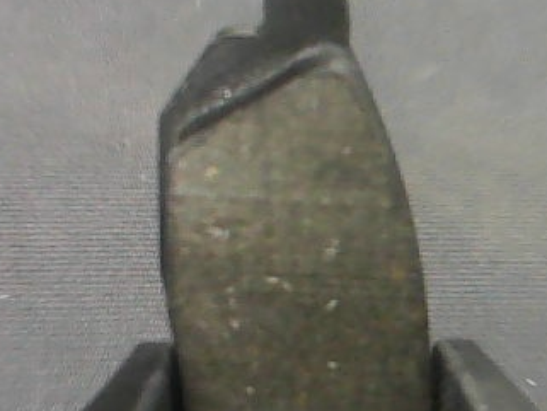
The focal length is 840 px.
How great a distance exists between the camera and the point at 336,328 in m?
0.116

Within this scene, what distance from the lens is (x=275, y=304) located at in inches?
4.57

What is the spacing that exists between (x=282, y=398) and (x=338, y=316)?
1.4cm

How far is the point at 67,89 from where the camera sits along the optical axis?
14.19 inches

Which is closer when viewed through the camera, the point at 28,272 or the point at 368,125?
the point at 368,125

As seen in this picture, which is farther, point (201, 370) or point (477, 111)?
point (477, 111)

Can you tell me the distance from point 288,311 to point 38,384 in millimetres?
209

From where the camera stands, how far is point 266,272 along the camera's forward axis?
0.116 meters

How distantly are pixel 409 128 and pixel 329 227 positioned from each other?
253mm

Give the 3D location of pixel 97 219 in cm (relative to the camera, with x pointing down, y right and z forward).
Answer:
(0.5, -6.8, 33.2)

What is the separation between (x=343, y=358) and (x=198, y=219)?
1.09 inches

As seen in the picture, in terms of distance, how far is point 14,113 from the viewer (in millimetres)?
353

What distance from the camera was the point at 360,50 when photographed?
37.9 cm

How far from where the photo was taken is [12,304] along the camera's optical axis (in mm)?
315

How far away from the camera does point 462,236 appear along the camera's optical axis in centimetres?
33.8

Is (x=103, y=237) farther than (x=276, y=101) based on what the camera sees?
Yes

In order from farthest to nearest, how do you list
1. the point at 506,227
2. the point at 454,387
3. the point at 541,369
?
the point at 506,227 > the point at 541,369 > the point at 454,387

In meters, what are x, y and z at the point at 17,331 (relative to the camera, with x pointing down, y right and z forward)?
(0.045, -0.092, 0.310)

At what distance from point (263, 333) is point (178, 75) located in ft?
0.867

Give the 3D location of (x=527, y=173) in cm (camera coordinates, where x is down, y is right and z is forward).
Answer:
(-1.4, 10.8, 35.4)

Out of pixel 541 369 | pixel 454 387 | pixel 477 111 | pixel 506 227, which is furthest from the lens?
pixel 477 111

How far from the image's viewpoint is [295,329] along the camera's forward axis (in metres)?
0.116
